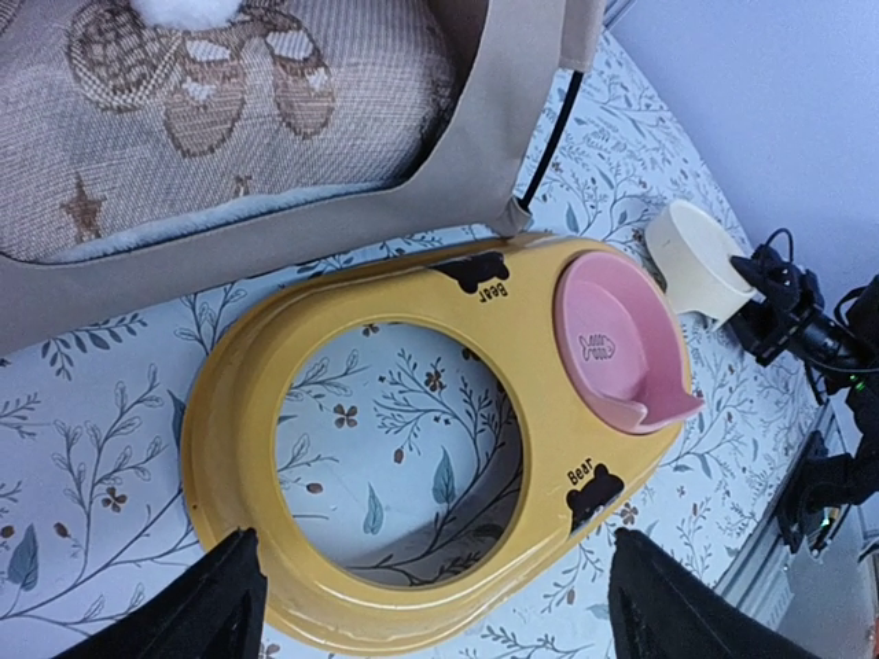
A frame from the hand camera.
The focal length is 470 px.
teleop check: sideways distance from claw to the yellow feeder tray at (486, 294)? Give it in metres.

0.027 metres right.

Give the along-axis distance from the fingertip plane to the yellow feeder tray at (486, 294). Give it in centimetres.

17.6 centimetres.

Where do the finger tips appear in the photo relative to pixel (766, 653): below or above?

Above.

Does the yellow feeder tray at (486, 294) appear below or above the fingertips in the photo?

Above.

